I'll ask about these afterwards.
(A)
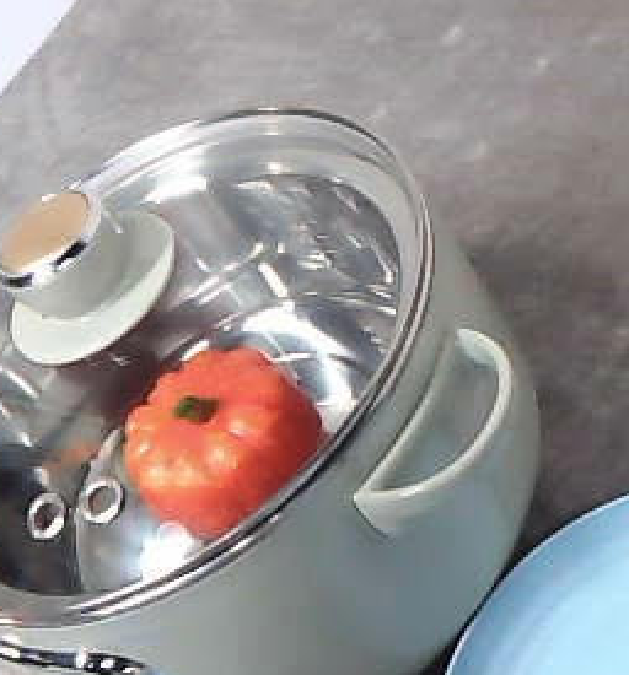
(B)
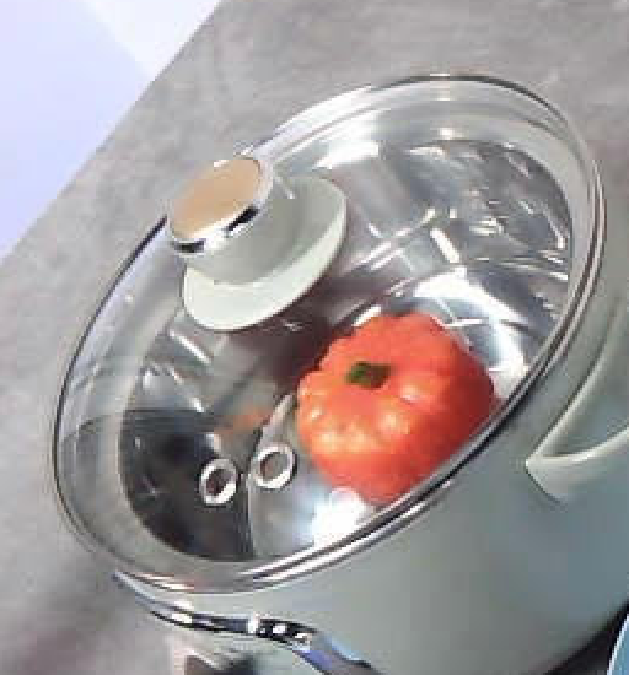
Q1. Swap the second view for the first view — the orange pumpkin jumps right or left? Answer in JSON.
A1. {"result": "left"}

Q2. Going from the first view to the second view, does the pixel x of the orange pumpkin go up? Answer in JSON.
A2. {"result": "yes"}

